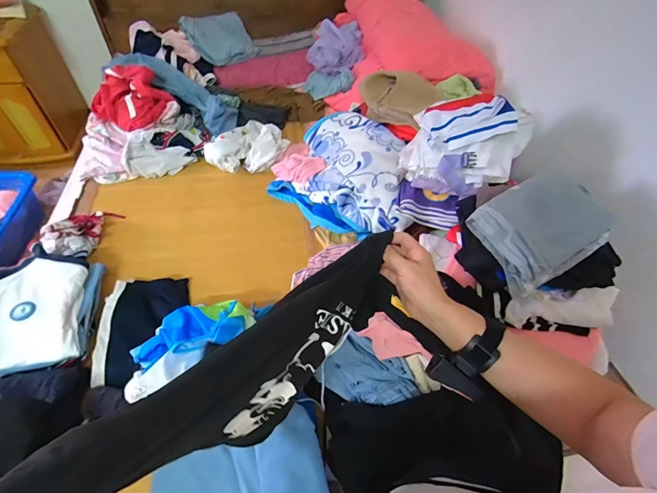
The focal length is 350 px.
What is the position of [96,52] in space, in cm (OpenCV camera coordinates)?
(-115.2, -96.2, 171.3)

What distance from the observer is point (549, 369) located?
38.6 centimetres

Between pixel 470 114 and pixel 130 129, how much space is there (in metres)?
1.10

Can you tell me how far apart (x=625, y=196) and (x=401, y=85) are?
0.72 meters

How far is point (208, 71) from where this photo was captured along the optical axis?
150.5 cm

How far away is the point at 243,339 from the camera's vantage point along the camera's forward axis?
1.240 feet

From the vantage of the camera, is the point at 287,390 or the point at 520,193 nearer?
the point at 287,390

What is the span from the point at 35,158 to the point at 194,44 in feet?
3.69

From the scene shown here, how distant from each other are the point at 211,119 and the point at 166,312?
2.358 ft

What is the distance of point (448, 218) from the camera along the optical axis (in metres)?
0.91

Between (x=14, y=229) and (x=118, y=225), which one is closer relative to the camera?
(x=118, y=225)

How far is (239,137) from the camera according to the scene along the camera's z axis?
128.0cm

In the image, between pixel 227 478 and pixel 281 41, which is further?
pixel 281 41

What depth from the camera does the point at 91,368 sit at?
0.77 m

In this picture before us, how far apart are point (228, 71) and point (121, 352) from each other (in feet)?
4.30

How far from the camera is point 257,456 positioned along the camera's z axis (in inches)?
25.57

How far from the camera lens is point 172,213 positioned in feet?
3.64

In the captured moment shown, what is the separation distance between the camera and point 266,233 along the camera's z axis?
1080 millimetres

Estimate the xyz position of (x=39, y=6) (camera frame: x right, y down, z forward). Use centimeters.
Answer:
(-139.5, -116.0, 166.8)

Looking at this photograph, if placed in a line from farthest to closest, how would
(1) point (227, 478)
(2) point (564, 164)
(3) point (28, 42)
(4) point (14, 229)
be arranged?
1. (3) point (28, 42)
2. (4) point (14, 229)
3. (2) point (564, 164)
4. (1) point (227, 478)

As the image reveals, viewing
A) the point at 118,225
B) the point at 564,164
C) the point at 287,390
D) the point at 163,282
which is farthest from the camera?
the point at 564,164

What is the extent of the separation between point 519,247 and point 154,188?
1105mm

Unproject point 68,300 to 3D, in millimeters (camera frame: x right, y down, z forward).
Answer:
(-596, 124, 792)
